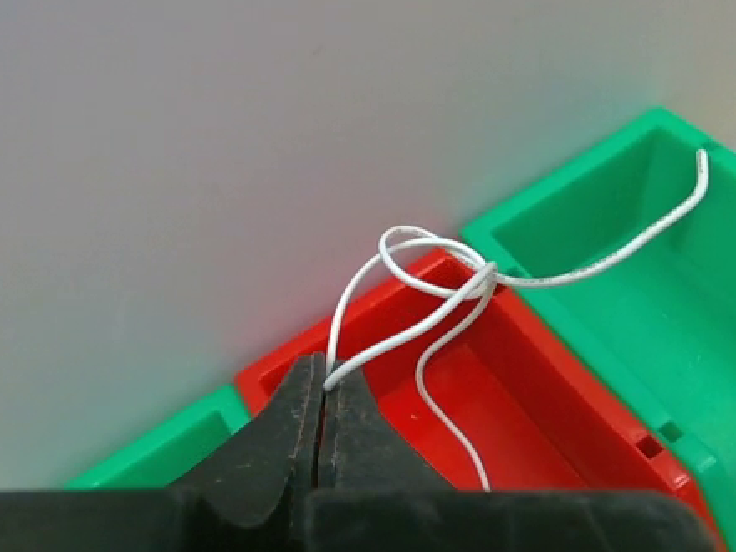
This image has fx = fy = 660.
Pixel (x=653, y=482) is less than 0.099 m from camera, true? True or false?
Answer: false
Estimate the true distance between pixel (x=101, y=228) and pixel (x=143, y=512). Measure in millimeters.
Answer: 185 mm
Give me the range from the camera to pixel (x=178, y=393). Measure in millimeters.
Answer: 276 mm
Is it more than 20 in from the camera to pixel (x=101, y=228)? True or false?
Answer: false
